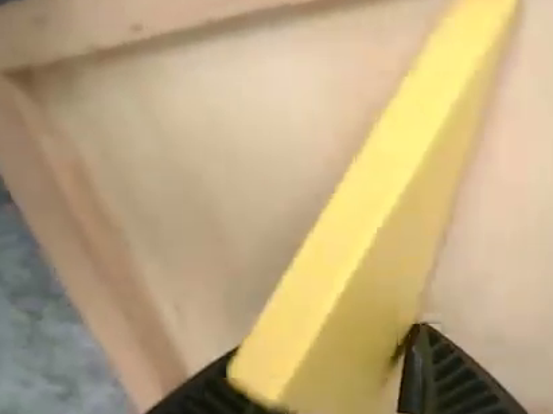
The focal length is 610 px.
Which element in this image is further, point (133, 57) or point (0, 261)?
point (0, 261)

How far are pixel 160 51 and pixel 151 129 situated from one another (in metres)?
0.016

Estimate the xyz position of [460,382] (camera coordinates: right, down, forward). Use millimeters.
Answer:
(32, 30, 102)

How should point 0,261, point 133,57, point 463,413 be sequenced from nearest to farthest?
point 463,413, point 133,57, point 0,261

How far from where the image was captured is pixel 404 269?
11.1 centimetres

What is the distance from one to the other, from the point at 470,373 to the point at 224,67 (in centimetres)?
7.0

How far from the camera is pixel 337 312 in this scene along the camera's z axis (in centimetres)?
9.4

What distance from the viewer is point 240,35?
0.110m

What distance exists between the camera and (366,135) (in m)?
0.115

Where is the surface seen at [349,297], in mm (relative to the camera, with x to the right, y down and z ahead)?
(12, 14, 96)

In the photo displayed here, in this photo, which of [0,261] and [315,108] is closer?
[315,108]

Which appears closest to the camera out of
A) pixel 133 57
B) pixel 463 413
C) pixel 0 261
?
pixel 463 413

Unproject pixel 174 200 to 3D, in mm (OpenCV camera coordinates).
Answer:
(-21, -1, 128)

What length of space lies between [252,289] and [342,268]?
4.5 centimetres

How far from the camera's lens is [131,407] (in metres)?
0.156

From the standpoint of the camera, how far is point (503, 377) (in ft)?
0.439

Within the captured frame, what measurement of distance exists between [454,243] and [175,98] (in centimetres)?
6.2

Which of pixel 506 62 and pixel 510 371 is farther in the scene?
pixel 510 371

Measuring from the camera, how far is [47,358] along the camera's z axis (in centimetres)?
15.1

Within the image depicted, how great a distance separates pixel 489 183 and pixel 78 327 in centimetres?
9.8

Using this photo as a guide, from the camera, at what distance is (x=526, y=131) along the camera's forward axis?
0.359 ft

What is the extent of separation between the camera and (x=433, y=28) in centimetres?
10.5
